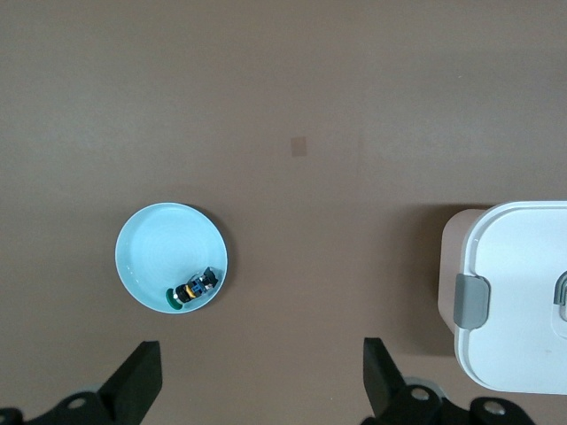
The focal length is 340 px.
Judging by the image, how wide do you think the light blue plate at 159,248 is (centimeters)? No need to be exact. Approximately 18 centimeters
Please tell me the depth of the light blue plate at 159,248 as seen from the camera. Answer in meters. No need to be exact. Approximately 0.57 meters
